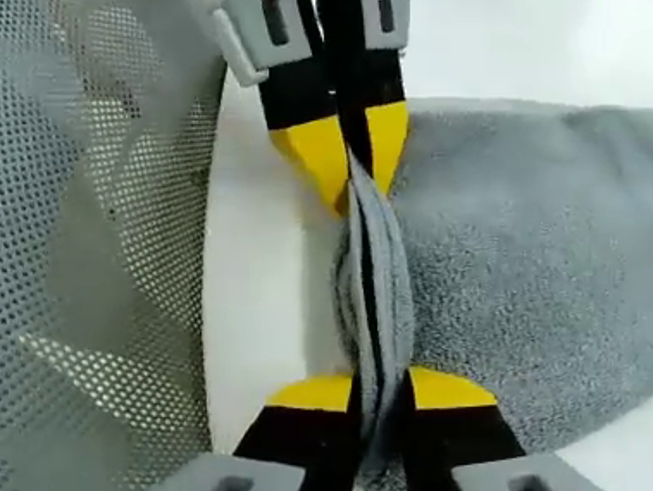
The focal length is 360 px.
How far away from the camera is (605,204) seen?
14.7 cm

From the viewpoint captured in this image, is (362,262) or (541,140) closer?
(362,262)

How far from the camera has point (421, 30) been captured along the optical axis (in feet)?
0.808

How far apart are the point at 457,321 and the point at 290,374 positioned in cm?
6.6

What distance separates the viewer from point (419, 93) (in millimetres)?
205

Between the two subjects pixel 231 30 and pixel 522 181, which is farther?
pixel 522 181

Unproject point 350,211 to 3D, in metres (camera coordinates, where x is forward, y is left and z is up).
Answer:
(0.137, -0.009, 0.013)

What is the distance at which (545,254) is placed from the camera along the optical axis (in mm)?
137

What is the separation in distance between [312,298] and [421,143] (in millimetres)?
91

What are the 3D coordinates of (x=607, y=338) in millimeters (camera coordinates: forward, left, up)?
(117, -116, -44)

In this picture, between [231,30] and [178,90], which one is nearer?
[231,30]

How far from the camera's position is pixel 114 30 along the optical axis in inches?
5.71

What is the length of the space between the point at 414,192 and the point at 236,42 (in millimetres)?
97

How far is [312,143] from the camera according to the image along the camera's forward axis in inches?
5.17

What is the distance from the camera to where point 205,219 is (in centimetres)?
16.5

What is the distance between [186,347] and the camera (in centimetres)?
14.0

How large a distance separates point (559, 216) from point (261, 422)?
0.152 metres

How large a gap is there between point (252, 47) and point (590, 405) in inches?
7.31

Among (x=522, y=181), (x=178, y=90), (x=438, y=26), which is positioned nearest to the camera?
(x=522, y=181)

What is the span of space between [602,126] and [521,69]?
8.3 cm

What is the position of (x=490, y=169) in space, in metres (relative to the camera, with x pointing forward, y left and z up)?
(0.160, -0.079, 0.036)

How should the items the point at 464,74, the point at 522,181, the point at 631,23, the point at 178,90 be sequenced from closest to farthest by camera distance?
the point at 522,181
the point at 178,90
the point at 464,74
the point at 631,23

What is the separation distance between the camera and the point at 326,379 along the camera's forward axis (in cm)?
10.5
